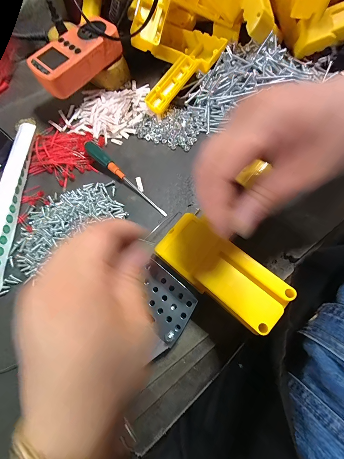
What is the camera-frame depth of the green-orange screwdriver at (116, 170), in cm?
28.3
